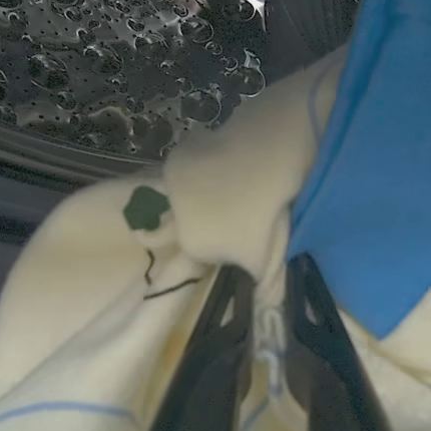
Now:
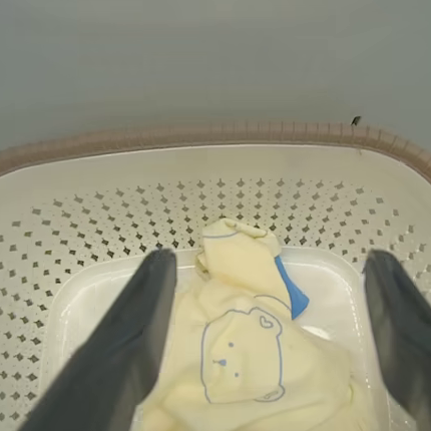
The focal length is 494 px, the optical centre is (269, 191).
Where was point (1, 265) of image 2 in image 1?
out of view
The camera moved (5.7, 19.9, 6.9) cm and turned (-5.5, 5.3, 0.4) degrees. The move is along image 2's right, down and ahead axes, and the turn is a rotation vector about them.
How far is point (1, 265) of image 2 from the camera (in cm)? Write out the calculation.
Same point in image 1: out of view, so can't triangulate
Depth by eye ≈ 29.2 cm
